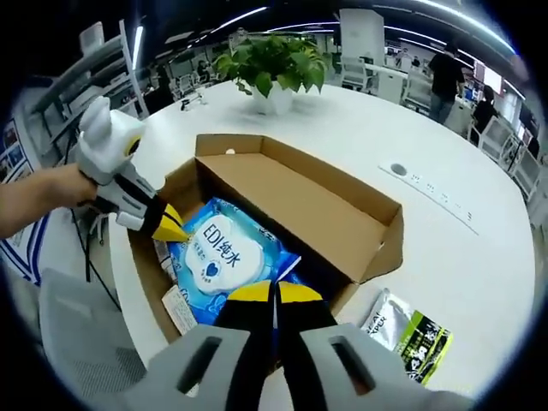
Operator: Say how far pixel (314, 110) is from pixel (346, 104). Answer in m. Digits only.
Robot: 0.167
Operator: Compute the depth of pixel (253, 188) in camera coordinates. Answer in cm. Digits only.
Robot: 22.3
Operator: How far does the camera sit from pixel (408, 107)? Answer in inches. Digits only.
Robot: 76.4
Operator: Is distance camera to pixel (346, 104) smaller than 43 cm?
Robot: No.
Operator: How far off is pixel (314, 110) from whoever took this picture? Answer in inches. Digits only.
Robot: 22.9
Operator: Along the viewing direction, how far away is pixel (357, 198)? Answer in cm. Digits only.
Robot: 25.7
